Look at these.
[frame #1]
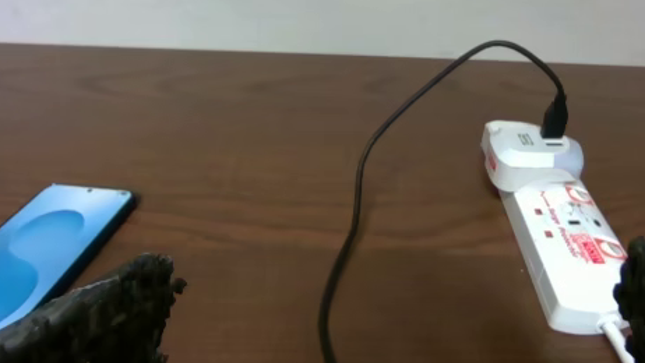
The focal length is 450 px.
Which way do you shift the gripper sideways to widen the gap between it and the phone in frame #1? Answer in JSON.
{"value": "right"}
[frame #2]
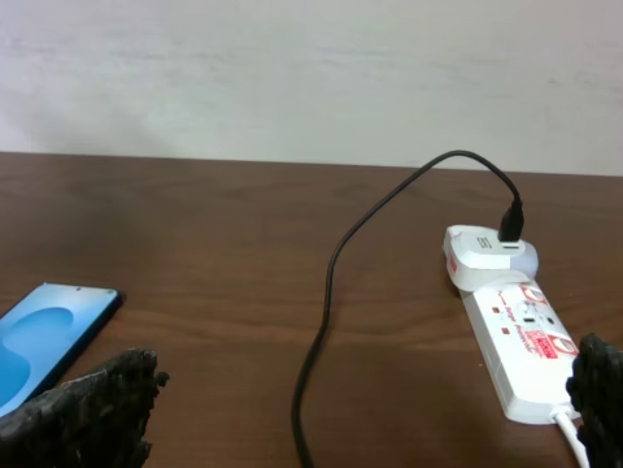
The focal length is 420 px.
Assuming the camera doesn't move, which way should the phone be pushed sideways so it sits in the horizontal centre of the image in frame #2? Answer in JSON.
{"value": "right"}
